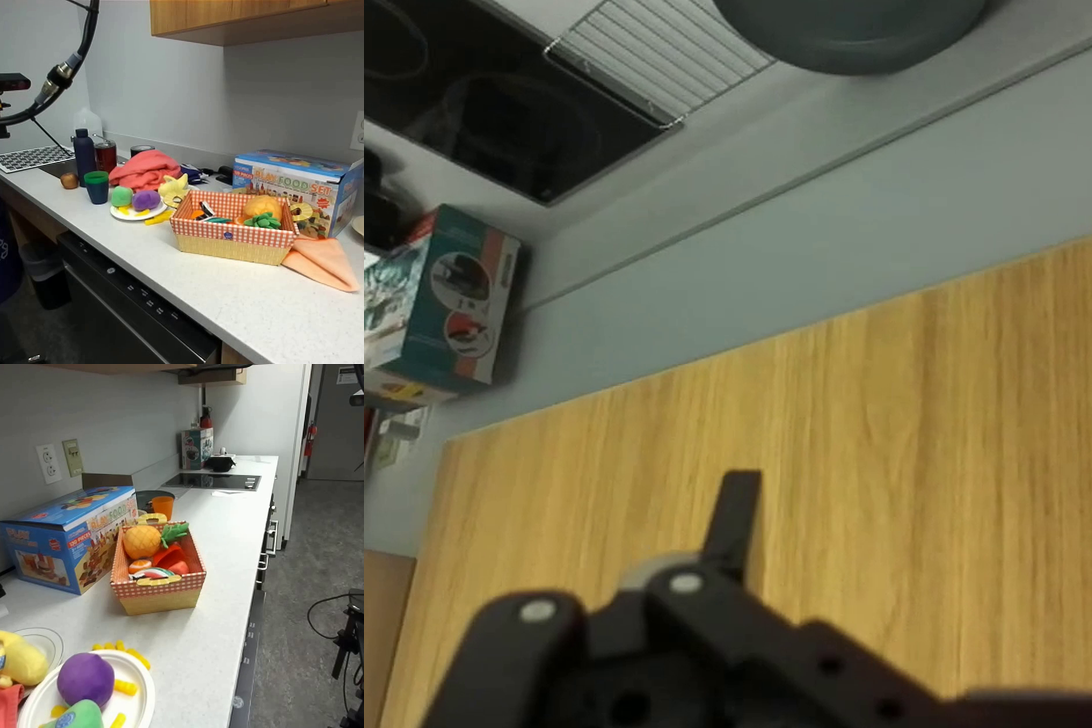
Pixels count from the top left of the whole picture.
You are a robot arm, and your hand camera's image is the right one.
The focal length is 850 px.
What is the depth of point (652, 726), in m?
0.117
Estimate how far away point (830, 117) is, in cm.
88.9
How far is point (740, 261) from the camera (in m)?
0.931
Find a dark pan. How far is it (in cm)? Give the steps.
Location: (854, 14)
Endpoints: (730, 25), (976, 25)
Span in the image = 976 − 730 = 246 px
Actual span ≈ 22.7 cm
Depth = focal length × actual span / span in the image = 850 × 22.7 / 246 = 78.4 cm
